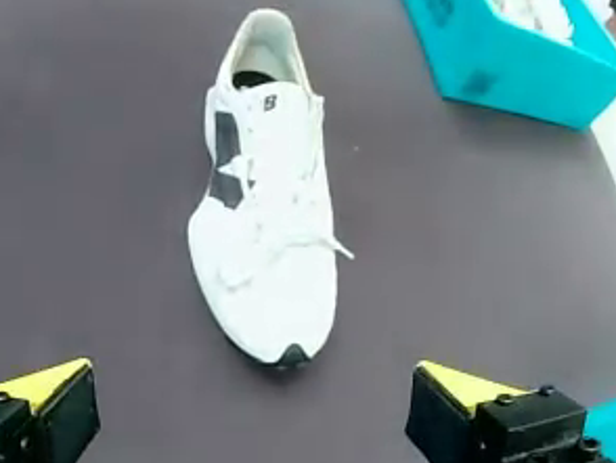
Quick one: depth of the shoebox at column 487, row 61? I need it in inches. Just the number.
18.0
How far is the shoebox at column 487, row 61 to the sneaker at column 262, row 248? I need it in inches. Just the number.
14.7
How wide is the sneaker at column 262, row 248, so I know how far to open the claw? I need it in inches. Just the number.
3.9
